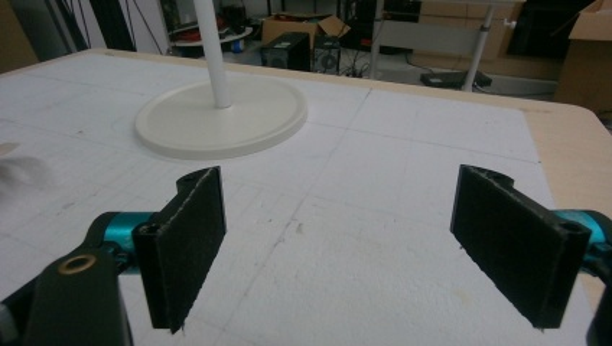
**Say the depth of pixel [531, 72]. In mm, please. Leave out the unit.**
2149

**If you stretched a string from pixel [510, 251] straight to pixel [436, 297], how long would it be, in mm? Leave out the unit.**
129

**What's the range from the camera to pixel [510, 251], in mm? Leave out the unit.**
79

